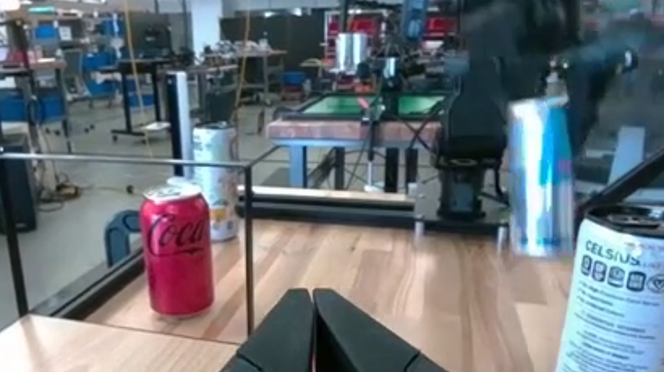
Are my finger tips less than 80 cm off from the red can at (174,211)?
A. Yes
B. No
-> A
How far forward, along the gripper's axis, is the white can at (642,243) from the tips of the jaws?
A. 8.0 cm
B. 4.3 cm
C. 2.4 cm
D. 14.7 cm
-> D
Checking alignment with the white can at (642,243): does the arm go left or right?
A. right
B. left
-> A
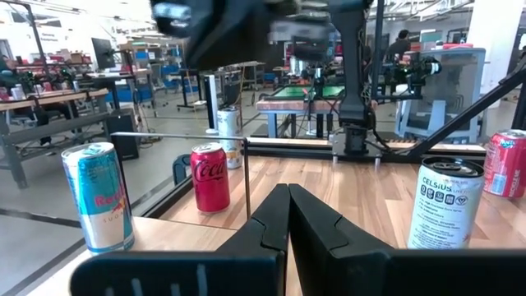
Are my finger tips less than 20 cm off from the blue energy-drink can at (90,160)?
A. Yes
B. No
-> B
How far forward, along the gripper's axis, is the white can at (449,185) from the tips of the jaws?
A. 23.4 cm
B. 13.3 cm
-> B
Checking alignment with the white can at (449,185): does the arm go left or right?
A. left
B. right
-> B
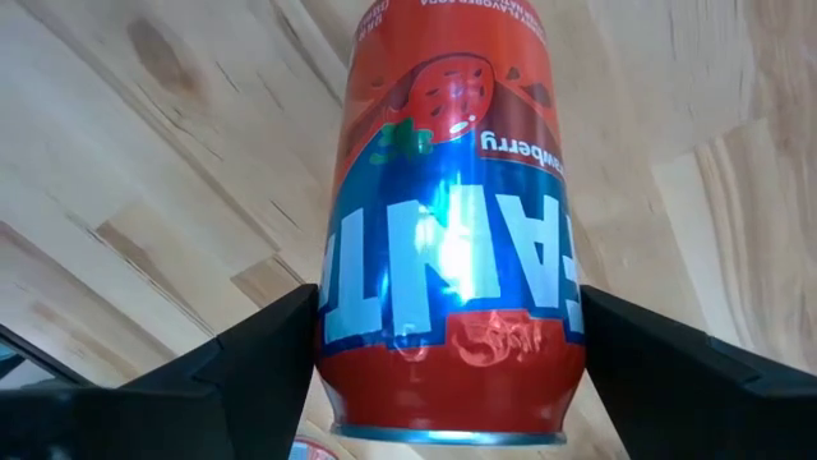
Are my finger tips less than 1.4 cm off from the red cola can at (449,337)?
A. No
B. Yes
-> A
